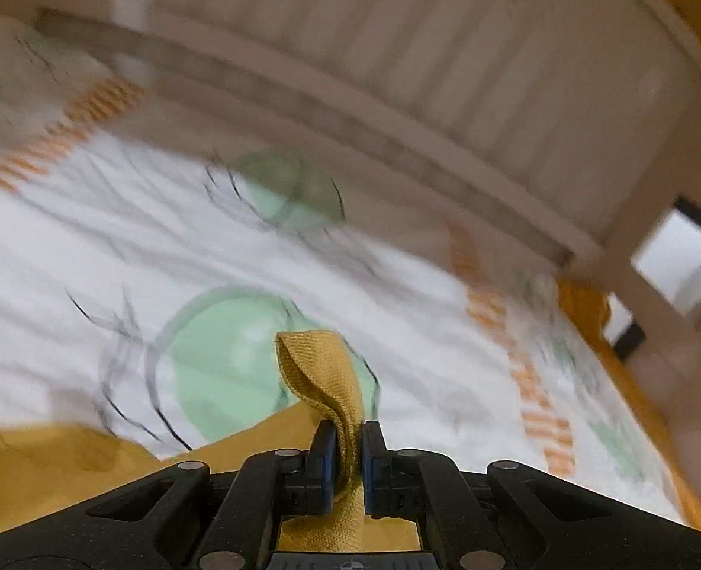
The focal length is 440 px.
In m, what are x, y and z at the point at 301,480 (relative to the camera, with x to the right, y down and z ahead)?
(-0.011, 0.044, 0.094)

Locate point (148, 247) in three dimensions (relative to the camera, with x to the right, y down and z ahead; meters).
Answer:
(-0.234, -0.047, 0.478)

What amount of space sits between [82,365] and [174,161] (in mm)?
483

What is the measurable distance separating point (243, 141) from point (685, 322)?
1147 millimetres

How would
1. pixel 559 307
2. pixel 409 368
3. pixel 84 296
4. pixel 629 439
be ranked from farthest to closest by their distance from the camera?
pixel 559 307 > pixel 629 439 > pixel 409 368 > pixel 84 296

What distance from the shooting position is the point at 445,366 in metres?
0.591

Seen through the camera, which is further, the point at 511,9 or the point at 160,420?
the point at 511,9

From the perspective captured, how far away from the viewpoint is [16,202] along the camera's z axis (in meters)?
0.384

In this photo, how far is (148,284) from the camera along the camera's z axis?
1.407 ft

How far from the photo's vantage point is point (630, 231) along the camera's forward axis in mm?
1173

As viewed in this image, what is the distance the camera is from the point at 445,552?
5.8cm

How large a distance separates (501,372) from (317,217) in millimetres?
420

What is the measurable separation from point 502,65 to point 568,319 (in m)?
0.693

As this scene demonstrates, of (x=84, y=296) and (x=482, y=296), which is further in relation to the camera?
(x=482, y=296)

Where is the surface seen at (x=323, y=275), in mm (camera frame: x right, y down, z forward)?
(-38, -14, 622)

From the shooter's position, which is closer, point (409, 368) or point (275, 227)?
point (409, 368)

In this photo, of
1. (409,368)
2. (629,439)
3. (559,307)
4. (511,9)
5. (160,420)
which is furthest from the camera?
(559,307)

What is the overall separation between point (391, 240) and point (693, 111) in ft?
3.693

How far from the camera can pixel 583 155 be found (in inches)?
44.53

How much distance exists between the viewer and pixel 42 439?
0.824 ft

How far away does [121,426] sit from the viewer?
0.311 metres

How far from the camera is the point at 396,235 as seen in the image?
90.9cm

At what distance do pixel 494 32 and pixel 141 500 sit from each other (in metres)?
1.199
